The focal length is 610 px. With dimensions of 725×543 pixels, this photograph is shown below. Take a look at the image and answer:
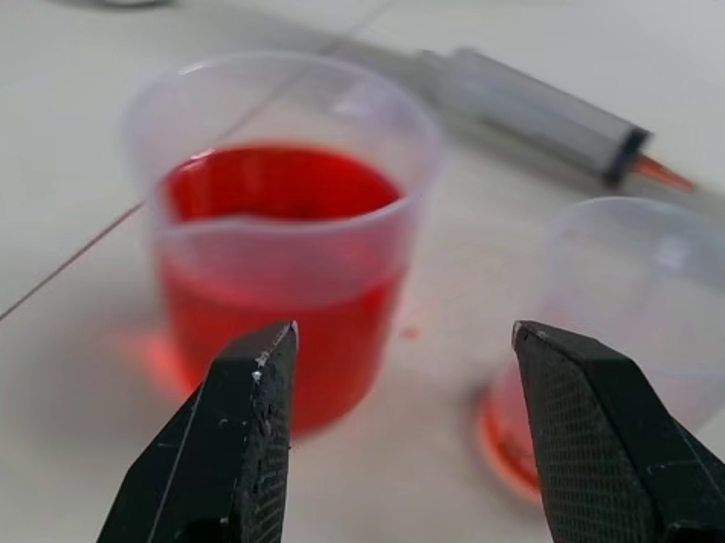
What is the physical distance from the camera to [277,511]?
0.08 meters

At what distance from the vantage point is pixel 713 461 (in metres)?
0.06

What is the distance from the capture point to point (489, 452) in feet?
0.74

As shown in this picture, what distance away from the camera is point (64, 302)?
0.25 metres

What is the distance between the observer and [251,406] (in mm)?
69

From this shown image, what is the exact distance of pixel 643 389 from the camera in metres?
0.07

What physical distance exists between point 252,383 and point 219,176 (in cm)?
14.6

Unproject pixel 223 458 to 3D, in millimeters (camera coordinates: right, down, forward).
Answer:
(-15, 20, 63)

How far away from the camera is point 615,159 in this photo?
34.5 cm

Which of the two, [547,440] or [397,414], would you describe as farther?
[397,414]

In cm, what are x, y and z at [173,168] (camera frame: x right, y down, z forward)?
(-6.1, -3.3, 19.4)

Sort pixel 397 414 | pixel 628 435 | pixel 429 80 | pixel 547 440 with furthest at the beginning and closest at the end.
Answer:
pixel 429 80
pixel 397 414
pixel 547 440
pixel 628 435

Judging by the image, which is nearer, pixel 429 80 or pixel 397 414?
pixel 397 414

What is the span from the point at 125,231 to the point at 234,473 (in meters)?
0.24

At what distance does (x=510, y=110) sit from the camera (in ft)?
1.22

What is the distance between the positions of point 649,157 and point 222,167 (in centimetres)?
28.3

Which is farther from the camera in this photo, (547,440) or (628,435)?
(547,440)

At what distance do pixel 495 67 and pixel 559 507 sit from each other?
349mm

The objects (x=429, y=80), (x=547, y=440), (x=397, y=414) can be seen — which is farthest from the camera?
(x=429, y=80)

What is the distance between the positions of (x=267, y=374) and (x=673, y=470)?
48mm

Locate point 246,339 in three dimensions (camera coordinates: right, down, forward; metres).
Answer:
(-0.017, 0.010, 0.087)

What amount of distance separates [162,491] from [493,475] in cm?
18.0

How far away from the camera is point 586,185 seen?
360mm
